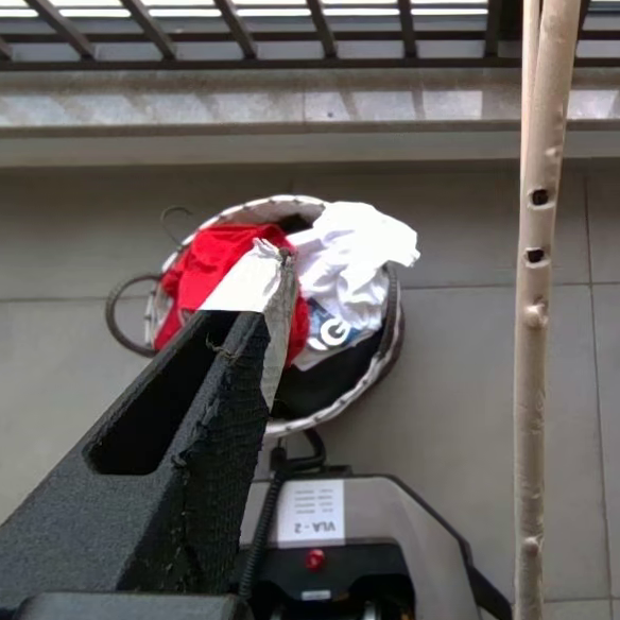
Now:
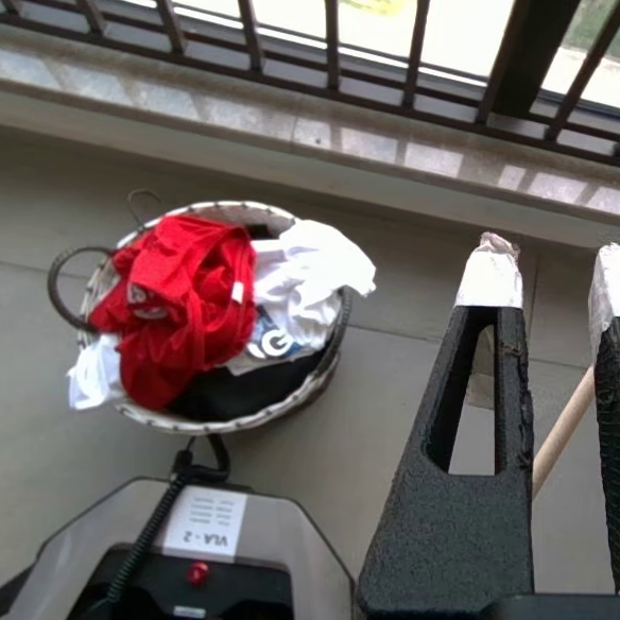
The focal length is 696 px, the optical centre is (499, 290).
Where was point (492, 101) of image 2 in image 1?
[497, 28]
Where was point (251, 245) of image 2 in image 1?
[287, 241]
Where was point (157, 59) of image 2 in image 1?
[153, 70]
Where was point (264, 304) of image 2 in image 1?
[314, 296]
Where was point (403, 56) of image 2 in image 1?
[392, 2]
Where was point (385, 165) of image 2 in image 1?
[404, 122]
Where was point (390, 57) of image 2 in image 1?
[379, 7]
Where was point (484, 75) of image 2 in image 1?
[482, 1]
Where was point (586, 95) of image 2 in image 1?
out of view
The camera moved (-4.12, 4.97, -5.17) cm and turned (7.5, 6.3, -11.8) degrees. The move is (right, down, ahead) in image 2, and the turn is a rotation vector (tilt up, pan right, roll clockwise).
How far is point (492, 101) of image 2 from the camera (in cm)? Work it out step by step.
In image 1: (497, 28)
Lens distortion: small
Without the rotation = (497, 28) rotated by (-7.5, -6.3, 11.8) degrees = (465, 124)
Disparity in x = 465 − 492 = -27 px
Pixels from centre = 465 − 499 = -34 px
Depth = (focal length × move right − pixels from centre × move ahead) / disparity = (696 × (-4.12) − (-34) × (-5.17)) / (-27) = (-2867.52 − 175.78) / (-27) = -3043.3 / (-27) = 112.7 cm
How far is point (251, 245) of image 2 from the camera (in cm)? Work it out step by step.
In image 1: (287, 241)
Lens distortion: small
Without the rotation = (287, 241) rotated by (-7.5, -6.3, 11.8) degrees = (208, 280)
Disparity in x = 208 − 251 = -43 px
Pixels from centre = 208 − 499 = -291 px
Depth = (focal length × move right − pixels from centre × move ahead) / disparity = (696 × (-4.12) − (-291) × (-5.17)) / (-43) = (-2867.52 − 1504.47) / (-43) = -4371.99 / (-43) = 101.7 cm
